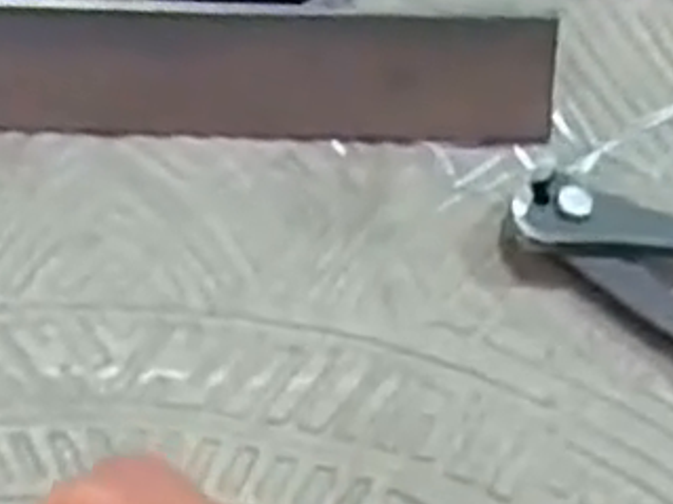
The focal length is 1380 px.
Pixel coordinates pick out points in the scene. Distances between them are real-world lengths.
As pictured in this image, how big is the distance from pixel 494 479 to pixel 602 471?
0.027 metres

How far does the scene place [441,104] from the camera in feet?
1.296

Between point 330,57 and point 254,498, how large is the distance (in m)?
0.131

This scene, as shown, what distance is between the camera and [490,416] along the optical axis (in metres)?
0.346

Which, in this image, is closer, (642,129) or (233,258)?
(233,258)

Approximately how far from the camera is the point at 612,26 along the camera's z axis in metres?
0.435

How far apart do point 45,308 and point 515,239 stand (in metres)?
0.125

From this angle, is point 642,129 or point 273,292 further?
point 642,129

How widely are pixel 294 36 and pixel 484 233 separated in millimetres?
75

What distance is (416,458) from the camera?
0.336m

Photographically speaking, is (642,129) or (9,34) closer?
(9,34)

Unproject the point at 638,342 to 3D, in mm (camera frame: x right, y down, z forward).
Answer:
(76, 23, 363)

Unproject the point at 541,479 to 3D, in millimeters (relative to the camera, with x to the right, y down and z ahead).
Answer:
(48, 54, 338)

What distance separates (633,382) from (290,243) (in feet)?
0.308

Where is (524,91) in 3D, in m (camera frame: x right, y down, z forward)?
(0.052, -0.045, 0.399)

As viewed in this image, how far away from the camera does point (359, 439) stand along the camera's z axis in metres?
0.336

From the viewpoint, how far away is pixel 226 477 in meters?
0.325

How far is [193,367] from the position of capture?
0.341 metres

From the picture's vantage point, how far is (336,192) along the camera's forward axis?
1.251 ft

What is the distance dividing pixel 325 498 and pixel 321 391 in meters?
0.029

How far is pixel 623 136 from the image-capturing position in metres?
0.408
